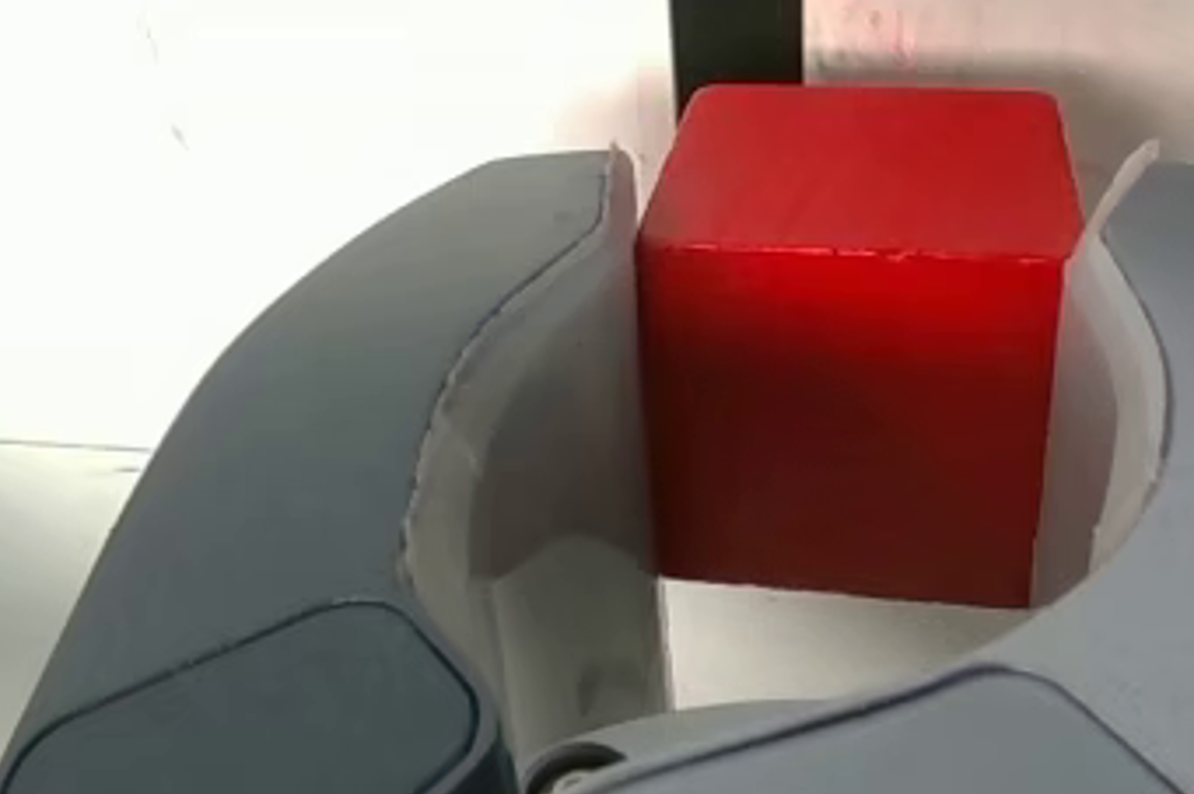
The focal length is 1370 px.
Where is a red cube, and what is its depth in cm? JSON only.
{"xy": [852, 246], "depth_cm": 11.5}
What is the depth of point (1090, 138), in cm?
18.5
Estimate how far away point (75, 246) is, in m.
0.224
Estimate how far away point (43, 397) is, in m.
0.242
